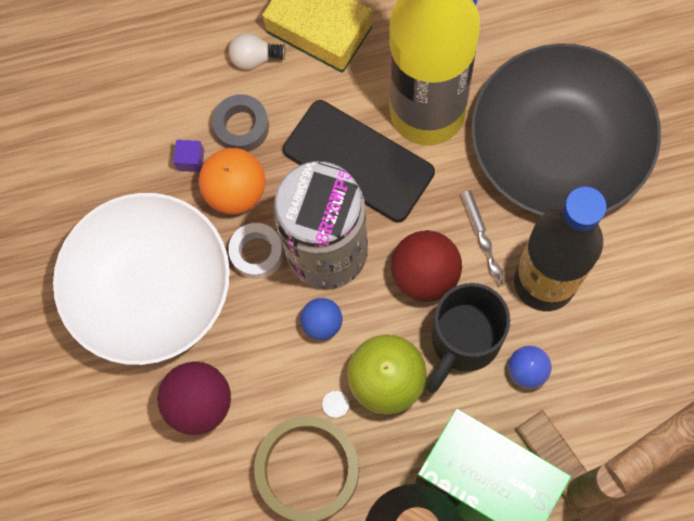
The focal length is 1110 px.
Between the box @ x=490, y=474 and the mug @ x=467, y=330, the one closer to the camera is the box.
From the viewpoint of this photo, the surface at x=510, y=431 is 1.029 m away.
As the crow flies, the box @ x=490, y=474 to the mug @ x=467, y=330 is 0.213 m.
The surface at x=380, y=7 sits 1.149 m from the camera.
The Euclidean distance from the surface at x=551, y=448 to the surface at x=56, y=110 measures 0.592 m.
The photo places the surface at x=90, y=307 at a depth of 1.061 m.
